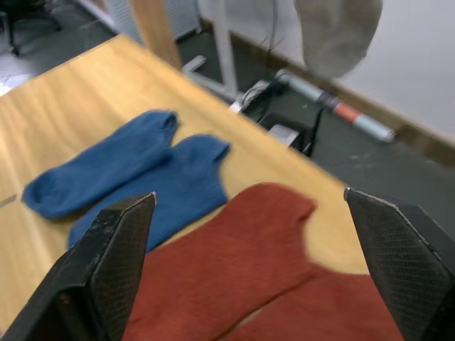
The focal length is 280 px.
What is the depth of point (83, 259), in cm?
6.1
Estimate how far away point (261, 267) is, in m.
0.217
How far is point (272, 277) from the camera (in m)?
0.212
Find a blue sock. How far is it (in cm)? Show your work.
Location: (73, 185)
Edges: (33, 209), (176, 123)
Size in the image = √((176 − 33)² + (209 − 123)²) = 167 px
Real size ≈ 16.9 cm
Distance = focal length × real size ÷ size in the image = 280 × 16.9 ÷ 167 = 28.3 cm
